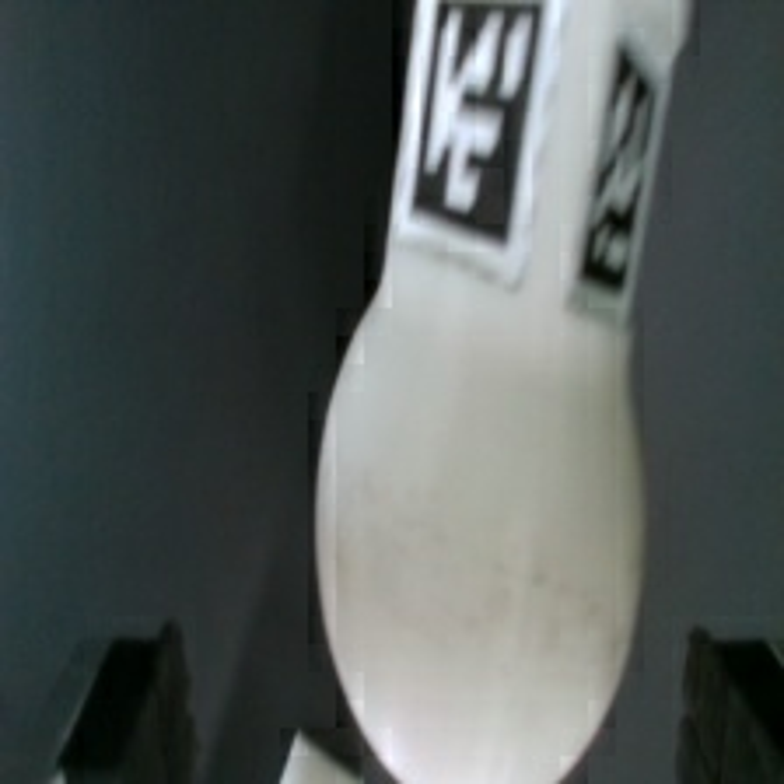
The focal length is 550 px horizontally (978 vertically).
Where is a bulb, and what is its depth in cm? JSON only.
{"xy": [481, 502], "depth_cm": 8.1}
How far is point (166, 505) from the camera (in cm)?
13.3
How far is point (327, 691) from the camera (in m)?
0.145
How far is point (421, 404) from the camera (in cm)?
8.4
